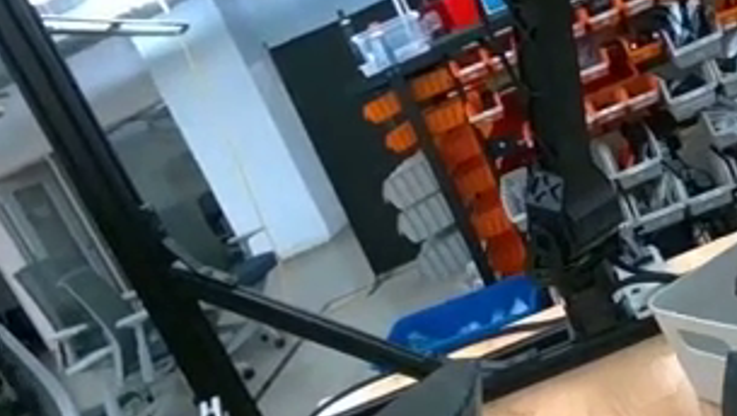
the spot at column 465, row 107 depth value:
2.75 m.
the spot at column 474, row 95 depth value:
2.73 m.
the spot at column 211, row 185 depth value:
5.40 m.
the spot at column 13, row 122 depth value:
5.18 m.
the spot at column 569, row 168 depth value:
0.66 m.
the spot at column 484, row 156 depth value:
2.77 m.
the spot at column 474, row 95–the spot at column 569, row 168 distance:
2.11 m.
